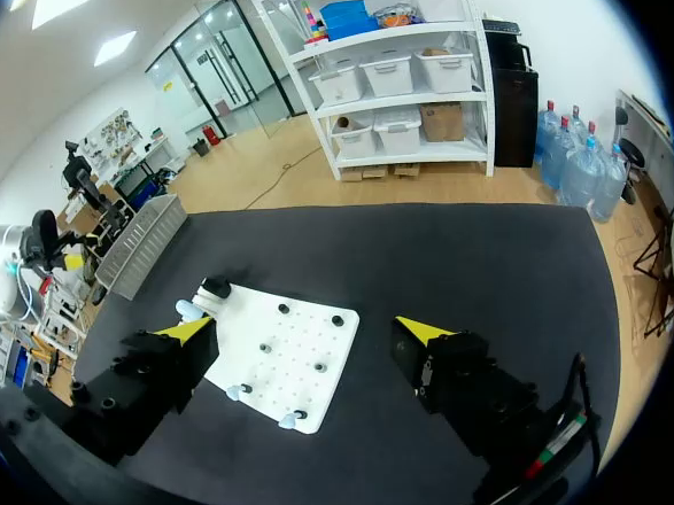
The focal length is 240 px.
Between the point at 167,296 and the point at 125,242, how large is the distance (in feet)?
1.280

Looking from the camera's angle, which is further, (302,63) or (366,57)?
(302,63)

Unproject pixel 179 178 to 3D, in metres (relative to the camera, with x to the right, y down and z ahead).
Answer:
(-2.578, -1.203, 3.265)

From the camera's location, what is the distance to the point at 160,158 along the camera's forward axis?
328.4 centimetres

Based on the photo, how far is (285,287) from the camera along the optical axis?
354 millimetres

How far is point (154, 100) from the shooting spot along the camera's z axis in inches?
113.57

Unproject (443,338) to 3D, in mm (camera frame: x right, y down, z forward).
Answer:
(39, 31, 78)

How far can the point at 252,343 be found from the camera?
11.84 inches

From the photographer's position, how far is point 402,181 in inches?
62.10

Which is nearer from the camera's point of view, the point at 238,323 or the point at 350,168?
the point at 238,323

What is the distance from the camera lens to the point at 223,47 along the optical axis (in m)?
1.896

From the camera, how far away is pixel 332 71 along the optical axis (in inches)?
45.46

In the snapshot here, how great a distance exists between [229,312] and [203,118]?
4.596m

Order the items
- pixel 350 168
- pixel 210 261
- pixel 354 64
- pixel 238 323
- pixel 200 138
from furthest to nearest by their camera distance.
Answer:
pixel 200 138 > pixel 350 168 > pixel 354 64 > pixel 210 261 > pixel 238 323

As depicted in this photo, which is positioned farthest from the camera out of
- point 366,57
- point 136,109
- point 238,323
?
point 136,109

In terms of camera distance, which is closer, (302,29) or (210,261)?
(210,261)

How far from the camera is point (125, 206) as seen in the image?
7.630ft

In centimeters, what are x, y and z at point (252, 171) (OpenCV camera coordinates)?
(-91.9, -88.2, 243.5)

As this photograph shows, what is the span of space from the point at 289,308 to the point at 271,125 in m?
3.723

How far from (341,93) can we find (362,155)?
1.553 feet

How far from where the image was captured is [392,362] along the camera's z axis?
24.4 centimetres

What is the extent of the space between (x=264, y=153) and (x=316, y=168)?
101.5 centimetres

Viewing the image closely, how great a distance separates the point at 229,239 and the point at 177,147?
4.662 metres
